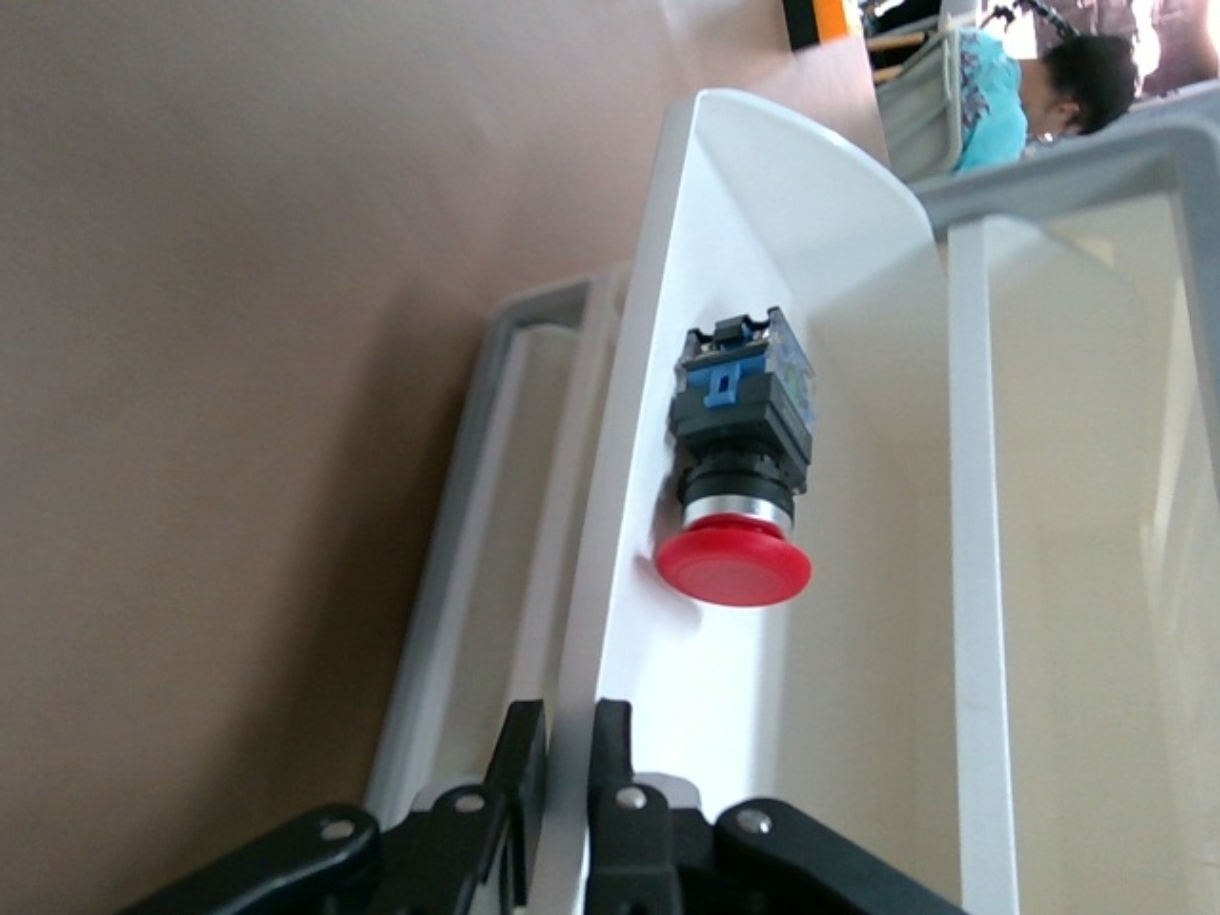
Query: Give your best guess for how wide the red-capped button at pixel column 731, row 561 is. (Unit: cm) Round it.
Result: Approx. 4 centimeters.
